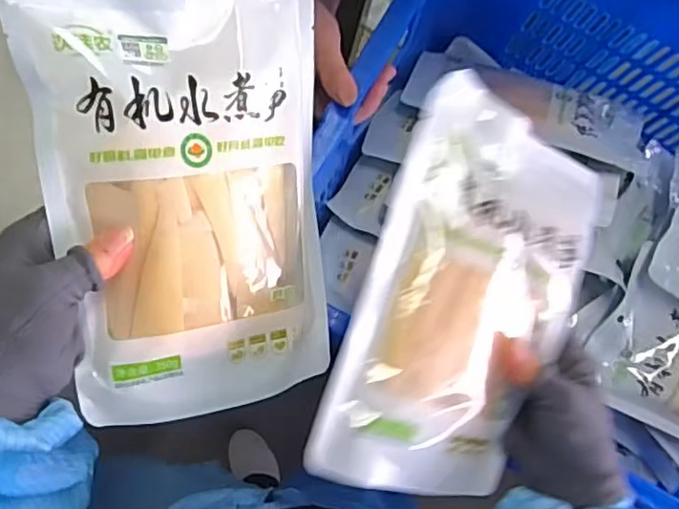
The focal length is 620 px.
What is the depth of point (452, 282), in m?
0.387
